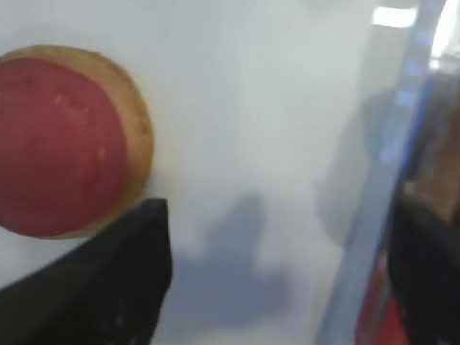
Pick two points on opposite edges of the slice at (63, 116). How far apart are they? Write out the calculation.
Real span ≈ 9.3 cm
Opposite edges: (63, 46), (63, 238)
Span in the image = 238 - 46 = 192 px
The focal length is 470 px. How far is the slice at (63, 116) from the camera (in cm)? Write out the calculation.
Depth = focal length * real span / span in the image = 470 * 9.3 / 192 = 22.8 cm
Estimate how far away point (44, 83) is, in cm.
21.9
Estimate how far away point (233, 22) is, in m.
0.239
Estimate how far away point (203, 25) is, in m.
0.239
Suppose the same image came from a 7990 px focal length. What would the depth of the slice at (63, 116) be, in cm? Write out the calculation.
Depth = focal length * real span / span in the image = 7990 * 9.3 / 192 = 387.0 cm
